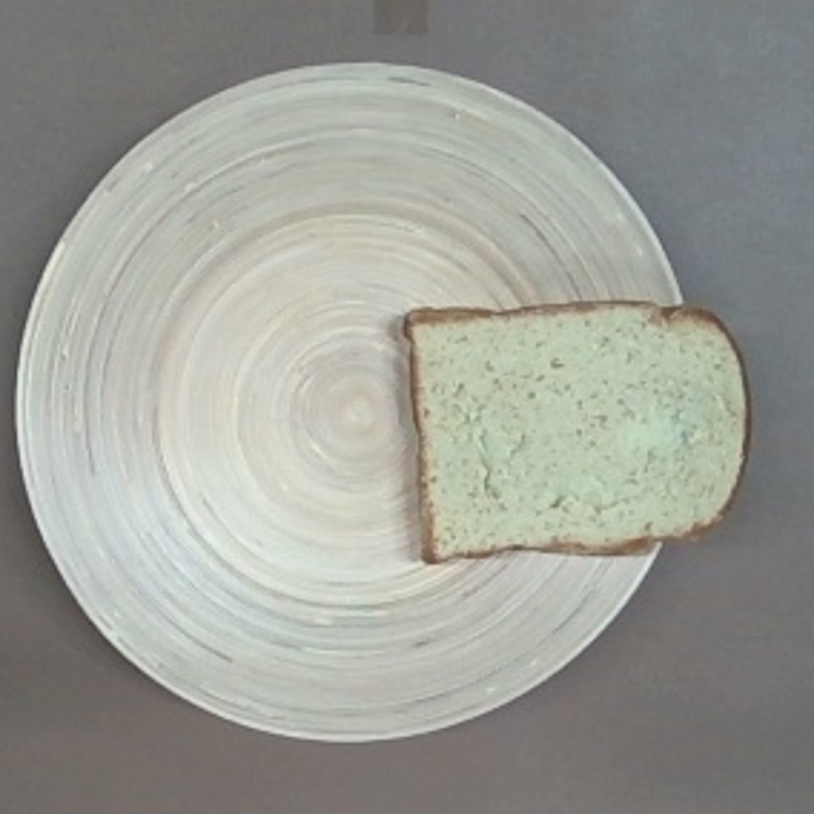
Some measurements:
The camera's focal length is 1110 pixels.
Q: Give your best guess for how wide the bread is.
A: 0.140 m.
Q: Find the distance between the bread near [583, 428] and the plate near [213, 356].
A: 0.170 m.
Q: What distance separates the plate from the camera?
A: 0.516 m.
